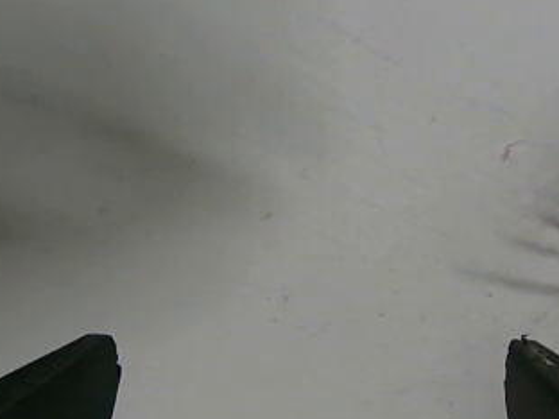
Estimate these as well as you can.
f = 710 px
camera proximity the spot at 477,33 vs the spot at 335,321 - the spot at 477,33
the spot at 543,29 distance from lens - 8.3 inches
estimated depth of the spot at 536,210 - 11.0 inches
